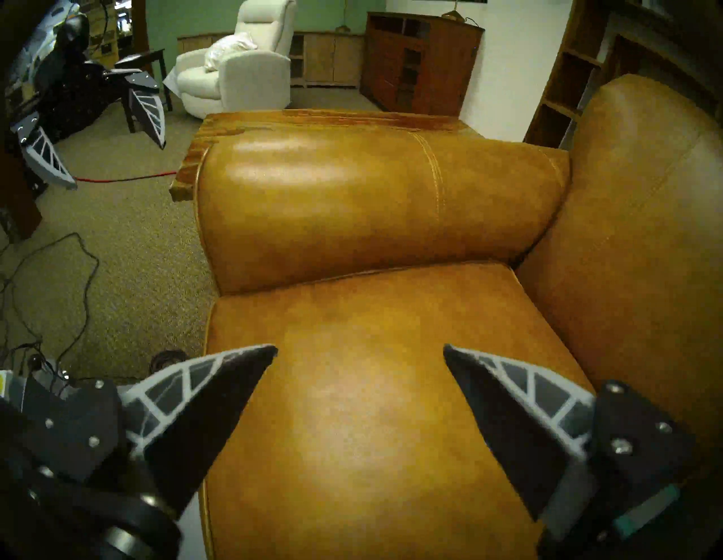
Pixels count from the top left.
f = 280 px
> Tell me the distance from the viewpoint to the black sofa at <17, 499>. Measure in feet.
I'd need a view that shows the black sofa, and this one doesn't.
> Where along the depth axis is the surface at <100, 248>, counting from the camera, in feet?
3.8 ft.
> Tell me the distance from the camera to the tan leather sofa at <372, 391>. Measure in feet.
1.0 ft.
